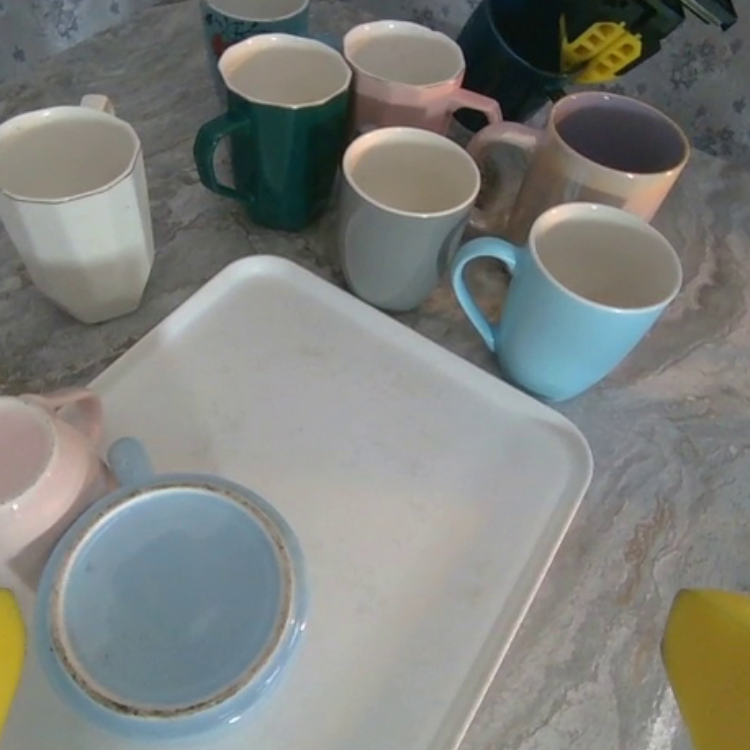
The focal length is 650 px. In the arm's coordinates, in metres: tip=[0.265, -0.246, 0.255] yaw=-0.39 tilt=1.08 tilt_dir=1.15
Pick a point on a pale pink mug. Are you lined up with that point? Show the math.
Pale pink mug: at (408, 66)
Spot straight below the gripper: below the picture
Offset right in the picture ≈ 0.053 m
Offset up in the picture ≈ 0.412 m
Picture right, in the arm's axes = (cos(yaw), sin(yaw)) = (cos(-0.39), sin(-0.39)) = (0.925, -0.380)
Picture up, in the arm's axes = (-sin(yaw), cos(yaw)) = (0.380, 0.925)
Move = offset right * picture right + offset up * picture up = 0.053 * (0.925, -0.380) + 0.412 * (0.380, 0.925) = (0.206, 0.361) m
New position = tip + move = (0.265, -0.246) + (0.206, 0.361) = (0.471, 0.115) m
Distance to move = sqrt(0.206^2 + 0.361^2) = 0.416 m
Lined up (within 0.02 m)? 0.416 >= 0.02, so no
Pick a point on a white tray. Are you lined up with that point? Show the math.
White tray: at (429, 487)
Spot straight below the gripper: below the picture
Offset right in the picture ≈ 0.064 m
Offset up in the picture ≈ 0.146 m
Picture right, in the arm's axes = (cos(yaw), sin(yaw)) = (cos(-0.39), sin(-0.39)) = (0.925, -0.380)
Picture up, in the arm's axes = (-sin(yaw), cos(yaw)) = (0.380, 0.925)
Move = offset right * picture right + offset up * picture up = 0.064 * (0.925, -0.380) + 0.146 * (0.380, 0.925) = (0.115, 0.111) m
New position = tip + move = (0.265, -0.246) + (0.115, 0.111) = (0.380, -0.135) m
Distance to move = sqrt(0.115^2 + 0.111^2) = 0.160 m
Lined up (within 0.02 m)? 0.160 >= 0.02, so no
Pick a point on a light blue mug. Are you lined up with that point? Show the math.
Light blue mug: at (596, 274)
Spot straight below the gripper: below the picture
Offset right in the picture ≈ 0.161 m
Offset up in the picture ≈ 0.254 m
Picture right, in the arm's axes = (cos(yaw), sin(yaw)) = (cos(-0.39), sin(-0.39)) = (0.925, -0.380)
Picture up, in the arm's axes = (-sin(yaw), cos(yaw)) = (0.380, 0.925)
Move = offset right * picture right + offset up * picture up = 0.161 * (0.925, -0.380) + 0.254 * (0.380, 0.925) = (0.245, 0.174) m
New position = tip + move = (0.265, -0.246) + (0.245, 0.174) = (0.510, -0.072) m
Distance to move = sqrt(0.245^2 + 0.174^2) = 0.301 m
Lined up (within 0.02 m)? 0.301 >= 0.02, so no
